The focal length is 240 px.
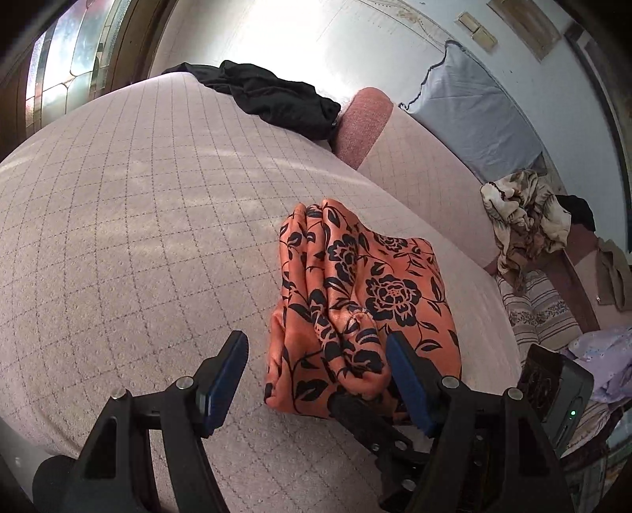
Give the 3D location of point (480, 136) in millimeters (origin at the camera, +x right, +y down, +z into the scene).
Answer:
(575, -470, 601)

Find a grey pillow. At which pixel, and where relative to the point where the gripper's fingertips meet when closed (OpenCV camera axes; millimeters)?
(474, 118), offset (540, -551, 437)

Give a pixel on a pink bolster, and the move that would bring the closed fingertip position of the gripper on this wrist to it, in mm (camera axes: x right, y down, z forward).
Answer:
[363,122], offset (130, -431, 421)

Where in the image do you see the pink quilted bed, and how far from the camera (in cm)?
(138,221), 19.2 cm

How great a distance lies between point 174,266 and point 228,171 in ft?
0.589

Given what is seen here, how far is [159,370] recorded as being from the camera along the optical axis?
138mm

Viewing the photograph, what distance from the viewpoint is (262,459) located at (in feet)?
0.460

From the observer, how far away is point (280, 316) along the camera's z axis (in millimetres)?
213

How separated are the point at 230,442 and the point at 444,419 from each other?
5.95 inches

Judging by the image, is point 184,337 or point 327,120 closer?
point 184,337

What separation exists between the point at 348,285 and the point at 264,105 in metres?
0.443

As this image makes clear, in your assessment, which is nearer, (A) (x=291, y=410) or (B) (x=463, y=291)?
(A) (x=291, y=410)

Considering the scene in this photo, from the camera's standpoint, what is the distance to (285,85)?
44.7 centimetres

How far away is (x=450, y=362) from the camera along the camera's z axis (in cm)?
22.9

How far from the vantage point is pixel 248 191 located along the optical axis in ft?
1.008

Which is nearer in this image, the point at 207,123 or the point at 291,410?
the point at 291,410

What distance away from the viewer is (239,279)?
0.225 metres

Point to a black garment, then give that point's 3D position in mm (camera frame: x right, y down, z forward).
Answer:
(277,99), at (-83, -376, 429)

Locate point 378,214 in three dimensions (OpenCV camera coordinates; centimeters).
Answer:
(13.1, -11.9, 48.4)

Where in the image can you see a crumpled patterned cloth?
(521,213)

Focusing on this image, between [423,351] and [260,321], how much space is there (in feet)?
0.542

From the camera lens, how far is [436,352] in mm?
228
